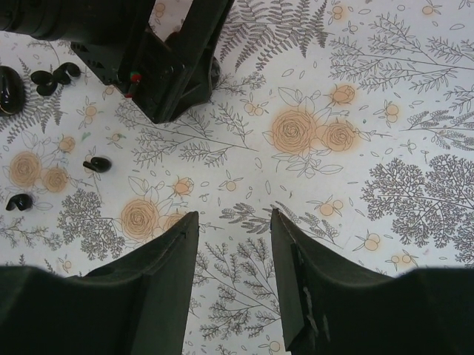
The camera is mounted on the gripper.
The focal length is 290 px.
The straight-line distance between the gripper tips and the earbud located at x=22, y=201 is 26.9 centimeters.
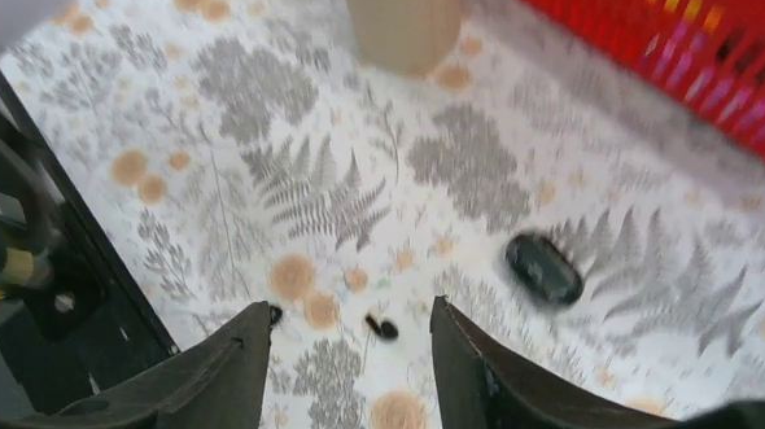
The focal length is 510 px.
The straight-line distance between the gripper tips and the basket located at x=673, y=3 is 35.4 centimeters.
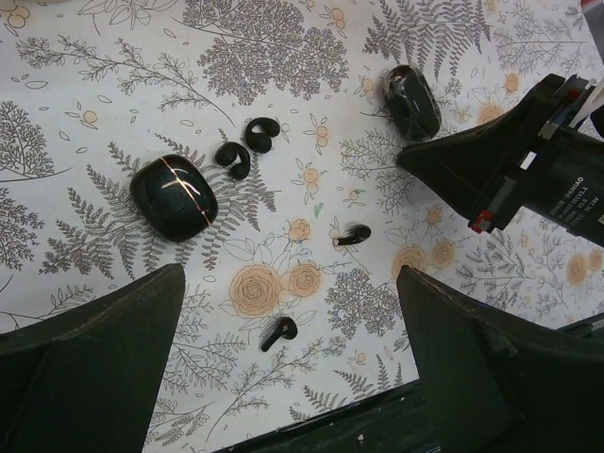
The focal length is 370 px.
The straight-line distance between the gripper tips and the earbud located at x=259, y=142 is 14.0 centimeters.
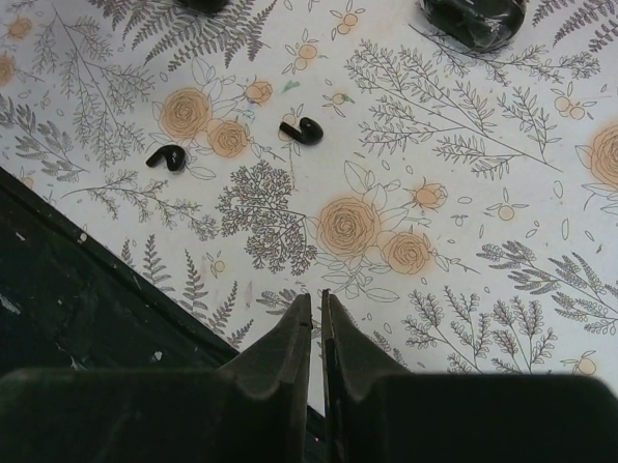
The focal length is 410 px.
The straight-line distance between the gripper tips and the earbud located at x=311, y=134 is 15.3 centimeters.
